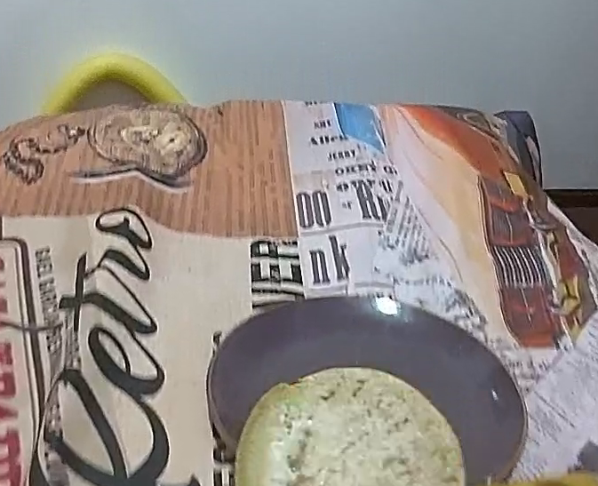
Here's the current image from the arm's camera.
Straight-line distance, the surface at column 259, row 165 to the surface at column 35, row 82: 90.5 centimeters.
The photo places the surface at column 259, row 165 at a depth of 57.2 centimeters.
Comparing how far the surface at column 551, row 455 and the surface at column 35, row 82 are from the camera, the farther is the surface at column 35, row 82.
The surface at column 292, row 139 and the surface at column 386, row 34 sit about 91.6 centimeters from each other.
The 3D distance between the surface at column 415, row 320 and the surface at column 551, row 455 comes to 13.8 centimeters.
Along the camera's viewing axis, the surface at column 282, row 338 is 36.0 centimeters out.
